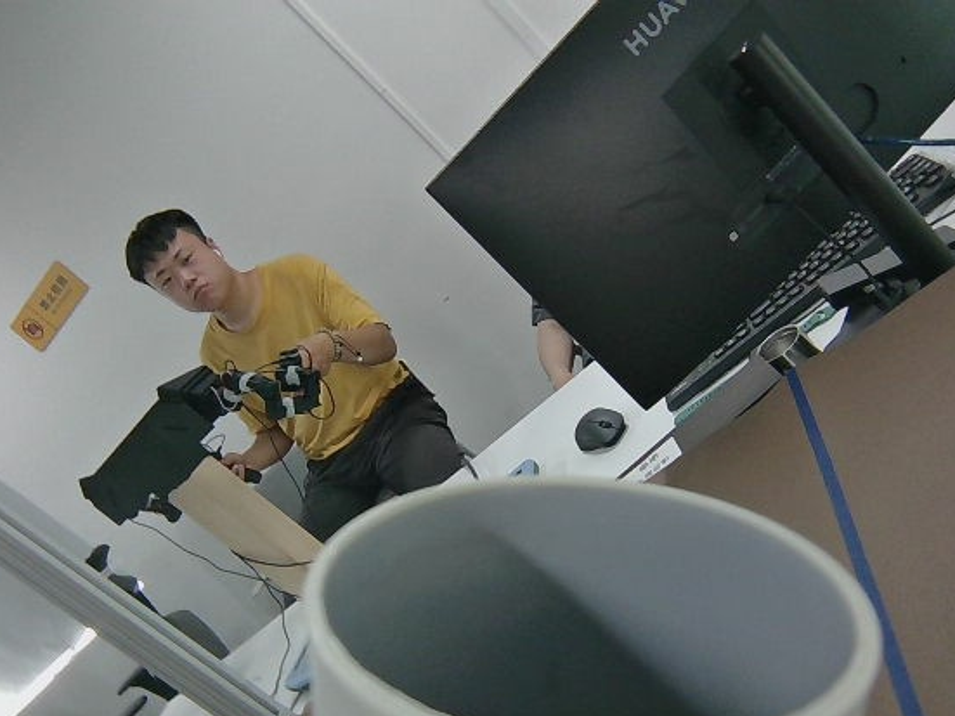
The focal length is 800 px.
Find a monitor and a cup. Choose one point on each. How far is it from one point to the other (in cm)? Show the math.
Monitor: pixel (626, 177), depth ≈ 74.3 cm
Cup: pixel (550, 654), depth ≈ 15.2 cm
Offset across the image ≈ 28.7 cm
Depth offset = 74.3 - 15.2 = 59.1 cm
Distance = √(offset across the image² + depth offset²) = √(28.7² + 59.1²) = 65.7 cm
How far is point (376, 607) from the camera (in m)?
0.134
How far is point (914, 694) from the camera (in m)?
0.412
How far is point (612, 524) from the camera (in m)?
0.141
